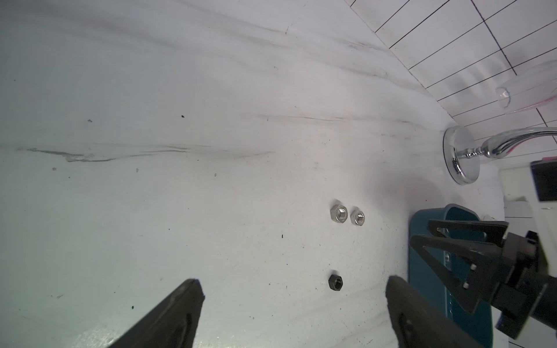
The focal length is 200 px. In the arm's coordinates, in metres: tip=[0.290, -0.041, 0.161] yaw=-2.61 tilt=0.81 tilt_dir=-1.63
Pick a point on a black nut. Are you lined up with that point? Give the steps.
Black nut: pixel (335, 280)
Where the gripper would land if lowered straight down: (219, 243)
Gap right in the picture ≈ 0.163 m
Gap up in the picture ≈ -0.060 m
Picture right, in the arm's axes = (cos(yaw), sin(yaw)) = (cos(-2.61), sin(-2.61)) = (-0.862, -0.507)
Picture up, in the arm's axes = (-sin(yaw), cos(yaw)) = (0.507, -0.862)
Move = gap right · picture right + gap up · picture up = 0.163 · (-0.862, -0.507) + (-0.060) · (0.507, -0.862) = (-0.171, -0.031) m
Goal = tip + move = (0.290, -0.041) + (-0.171, -0.031) = (0.119, -0.072) m
Length of the move = √((-0.171)² + (-0.031)²) = 0.174 m
Lined up (within 0.02 m)? 0.174 ≥ 0.02, so no
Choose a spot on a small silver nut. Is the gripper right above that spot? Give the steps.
Small silver nut: pixel (339, 212)
Where the gripper would land if lowered straight down: (219, 243)
Gap right in the picture ≈ 0.181 m
Gap up in the picture ≈ 0.032 m
Picture right, in the arm's axes = (cos(yaw), sin(yaw)) = (cos(-2.61), sin(-2.61)) = (-0.862, -0.507)
Picture up, in the arm's axes = (-sin(yaw), cos(yaw)) = (0.507, -0.862)
Move = gap right · picture right + gap up · picture up = 0.181 · (-0.862, -0.507) + 0.032 · (0.507, -0.862) = (-0.140, -0.119) m
Goal = tip + move = (0.290, -0.041) + (-0.140, -0.119) = (0.150, -0.160) m
Length of the move = √((-0.140)² + (-0.119)²) = 0.184 m
Lined up (within 0.02 m)? 0.184 ≥ 0.02, so no
